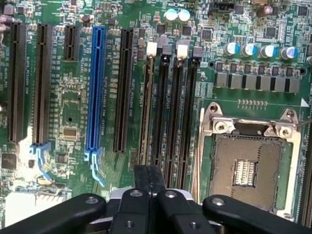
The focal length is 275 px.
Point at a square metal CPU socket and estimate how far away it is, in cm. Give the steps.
Pixel: (248, 162)
Edge pixels: (200, 152), (298, 164)
Span in the image = sqrt((298 - 200)^2 + (164 - 152)^2) = 99 px
Real span: about 7.5 cm
Depth = focal length * real span / span in the image = 275 * 7.5 / 99 = 20.8 cm
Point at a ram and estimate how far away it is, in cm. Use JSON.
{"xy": [147, 113], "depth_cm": 20.3}
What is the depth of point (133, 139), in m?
0.209
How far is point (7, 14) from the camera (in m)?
0.203
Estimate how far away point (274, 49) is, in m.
0.192
